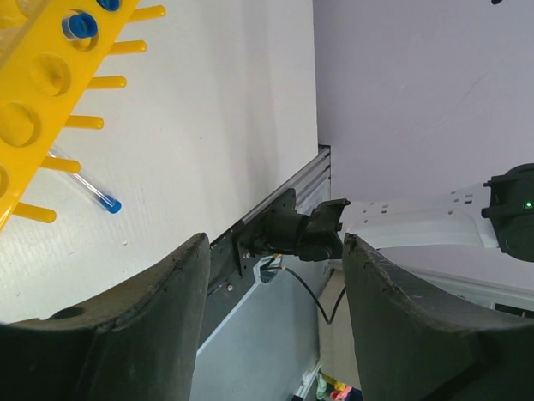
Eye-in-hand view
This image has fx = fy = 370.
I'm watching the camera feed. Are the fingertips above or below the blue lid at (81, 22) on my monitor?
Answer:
below
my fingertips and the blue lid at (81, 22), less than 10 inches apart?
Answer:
yes
